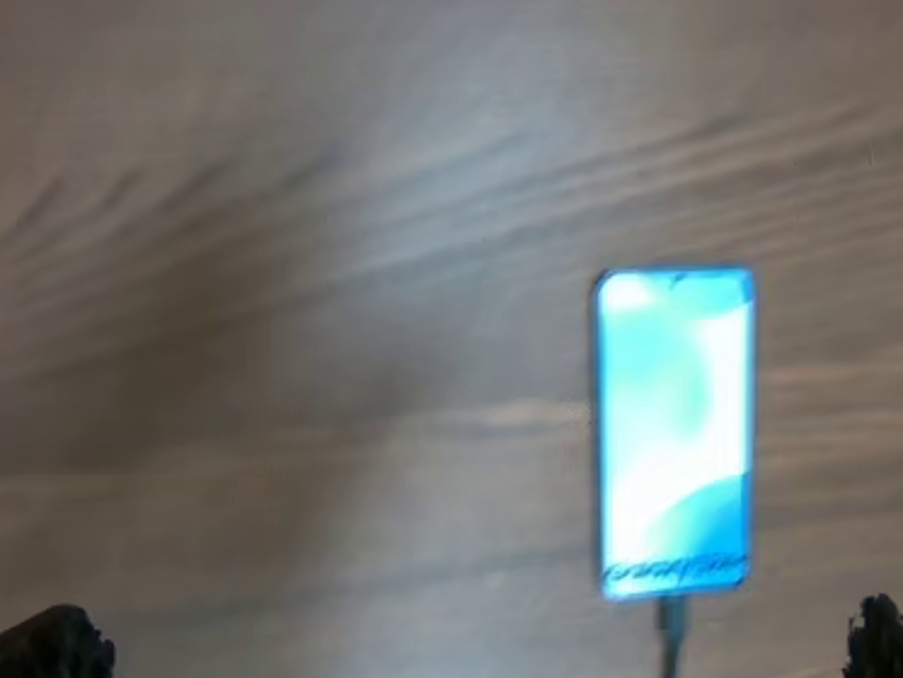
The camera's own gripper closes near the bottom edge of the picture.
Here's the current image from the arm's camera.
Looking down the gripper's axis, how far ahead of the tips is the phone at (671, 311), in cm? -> 26.8 cm.
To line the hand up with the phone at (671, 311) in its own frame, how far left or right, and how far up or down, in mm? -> Right: 87 mm / down: 64 mm.
